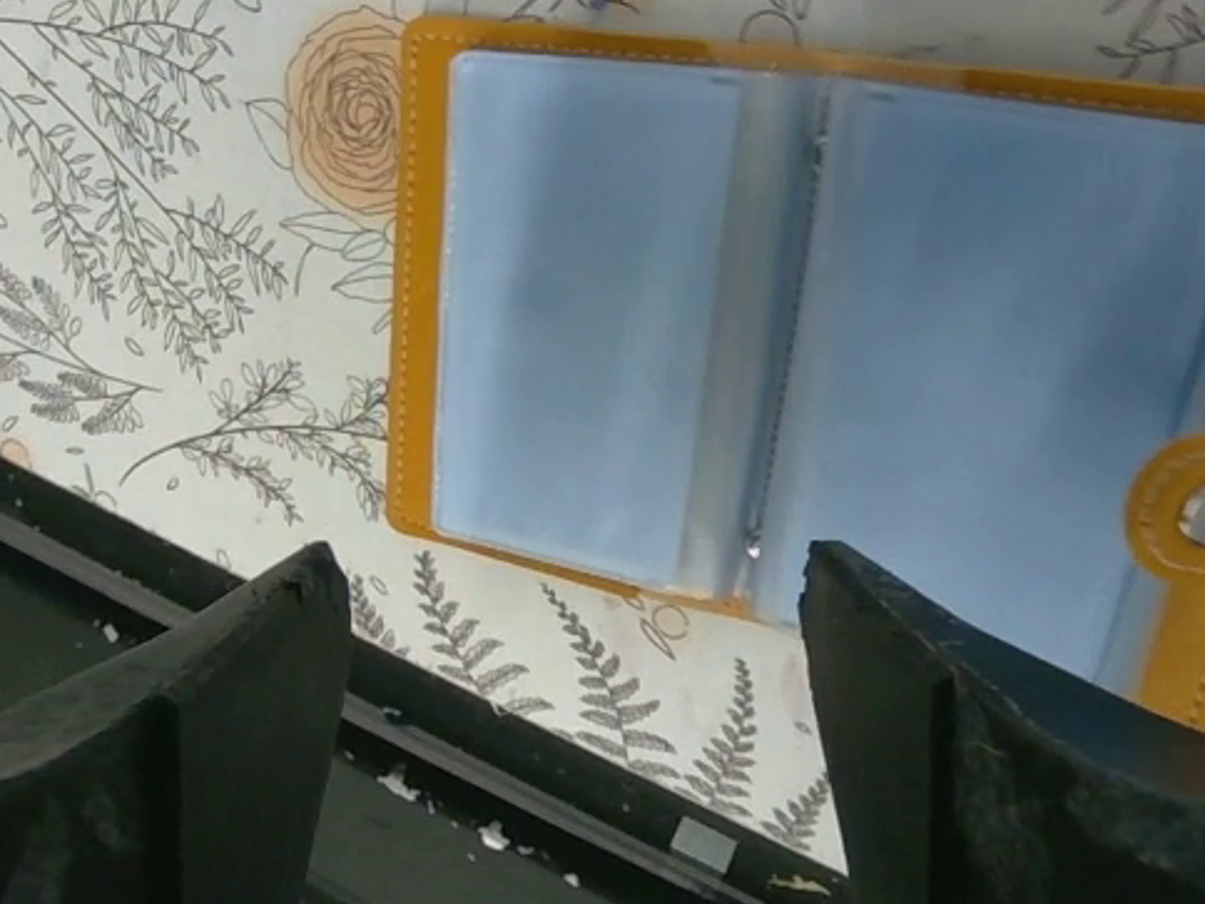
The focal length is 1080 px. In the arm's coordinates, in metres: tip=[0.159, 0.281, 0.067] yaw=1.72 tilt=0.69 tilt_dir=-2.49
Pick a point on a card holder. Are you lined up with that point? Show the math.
Card holder: at (845, 297)
Where the gripper would land if it went straight down: (684, 460)
Error right in the picture ≈ 0.027 m
Error up in the picture ≈ 0.032 m
Picture right, in the arm's axes = (cos(yaw), sin(yaw)) = (cos(1.72), sin(1.72)) = (-0.149, 0.989)
Picture up, in the arm's axes = (-sin(yaw), cos(yaw)) = (-0.989, -0.149)
Move = error right × picture right + error up × picture up = 0.027 × (-0.149, 0.989) + 0.032 × (-0.989, -0.149) = (-0.036, 0.022) m
Goal = tip + move = (0.159, 0.281) + (-0.036, 0.022) = (0.123, 0.303) m
Distance to move = √((-0.036)² + 0.022²) = 0.042 m
Lined up (within 0.02 m)? 0.042 ≥ 0.02, so no
